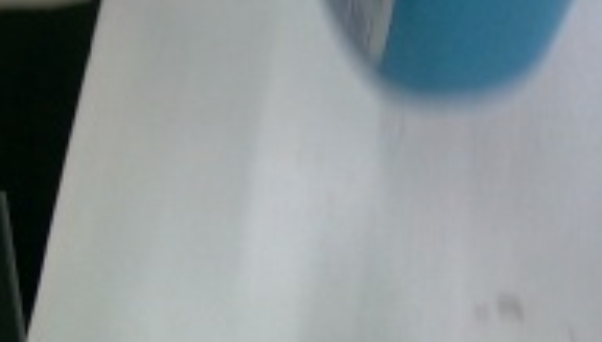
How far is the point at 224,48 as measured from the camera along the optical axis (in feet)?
0.91

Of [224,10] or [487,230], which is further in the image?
[224,10]

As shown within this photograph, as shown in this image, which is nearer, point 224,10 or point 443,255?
point 443,255

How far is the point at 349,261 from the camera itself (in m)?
0.24

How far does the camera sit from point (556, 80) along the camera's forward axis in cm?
26.5

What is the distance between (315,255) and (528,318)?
7.4 cm

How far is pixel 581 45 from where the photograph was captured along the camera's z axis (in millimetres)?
272

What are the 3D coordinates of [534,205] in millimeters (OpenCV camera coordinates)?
(83, 12, 244)

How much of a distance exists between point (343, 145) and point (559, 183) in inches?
3.11

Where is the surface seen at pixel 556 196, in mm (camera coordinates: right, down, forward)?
(91, 9, 244)

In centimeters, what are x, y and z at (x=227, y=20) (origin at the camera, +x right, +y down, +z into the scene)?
(-3.1, -6.3, 28.5)

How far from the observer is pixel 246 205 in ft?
0.81

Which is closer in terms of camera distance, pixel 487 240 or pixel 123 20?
pixel 487 240

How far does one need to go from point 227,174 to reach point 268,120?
2.7 cm

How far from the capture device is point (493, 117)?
25.9cm

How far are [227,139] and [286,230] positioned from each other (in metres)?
0.04

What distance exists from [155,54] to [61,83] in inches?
5.34

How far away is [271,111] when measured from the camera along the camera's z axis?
0.868ft

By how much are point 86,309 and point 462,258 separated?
0.13 metres

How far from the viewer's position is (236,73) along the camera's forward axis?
27.3 cm

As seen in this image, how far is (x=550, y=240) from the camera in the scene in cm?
23.8
